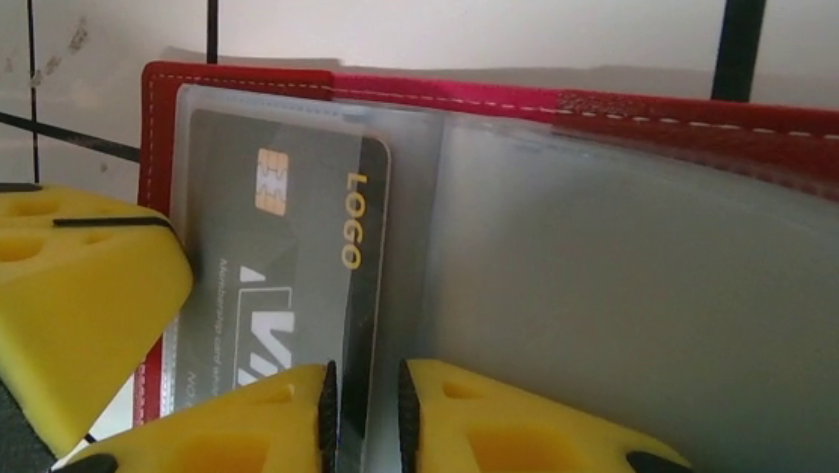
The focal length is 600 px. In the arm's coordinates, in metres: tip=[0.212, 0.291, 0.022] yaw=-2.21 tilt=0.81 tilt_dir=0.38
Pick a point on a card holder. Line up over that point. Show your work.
Card holder: at (649, 290)
Going straight down, the gripper lands at: (396, 378)
Offset right in the picture ≈ 0.038 m
Offset up in the picture ≈ 0.021 m
Picture right, in the arm's axes = (cos(yaw), sin(yaw)) = (cos(-2.21), sin(-2.21)) = (-0.597, -0.803)
Picture up, in the arm's axes = (-sin(yaw), cos(yaw)) = (0.803, -0.597)
Move = offset right × picture right + offset up × picture up = 0.038 × (-0.597, -0.803) + 0.021 × (0.803, -0.597) = (-0.006, -0.043) m
New position = tip + move = (0.212, 0.291) + (-0.006, -0.043) = (0.206, 0.248) m
Length of the move = √((-0.006)² + (-0.043)²) = 0.043 m
Lined up before moving (within 0.02 m)? 0.043 ≥ 0.02, so no
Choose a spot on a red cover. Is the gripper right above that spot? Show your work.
Red cover: at (786, 147)
Going straight down, the gripper lands at: (396, 378)
Offset right in the picture ≈ 0.051 m
Offset up in the picture ≈ 0.038 m
Picture right, in the arm's axes = (cos(yaw), sin(yaw)) = (cos(-2.21), sin(-2.21)) = (-0.597, -0.803)
Picture up, in the arm's axes = (-sin(yaw), cos(yaw)) = (0.803, -0.597)
Move = offset right × picture right + offset up × picture up = 0.051 × (-0.597, -0.803) + 0.038 × (0.803, -0.597) = (0.000, -0.064) m
New position = tip + move = (0.212, 0.291) + (0.000, -0.064) = (0.212, 0.227) m
Length of the move = √(0.000² + (-0.064)²) = 0.064 m
Lined up (within 0.02 m)? 0.064 ≥ 0.02, so no
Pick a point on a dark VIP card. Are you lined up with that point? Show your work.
Dark VIP card: at (284, 219)
Going straight down, the gripper lands at: (396, 378)
Offset right in the picture ≈ -0.026 m
Offset up in the picture ≈ 0.025 m
Picture right, in the arm's axes = (cos(yaw), sin(yaw)) = (cos(-2.21), sin(-2.21)) = (-0.597, -0.803)
Picture up, in the arm's axes = (-sin(yaw), cos(yaw)) = (0.803, -0.597)
Move = offset right × picture right + offset up × picture up = -0.026 × (-0.597, -0.803) + 0.025 × (0.803, -0.597) = (0.036, 0.006) m
New position = tip + move = (0.212, 0.291) + (0.036, 0.006) = (0.248, 0.297) m
Length of the move = √(0.036² + 0.006²) = 0.036 m
Lined up (within 0.02 m)? 0.036 ≥ 0.02, so no
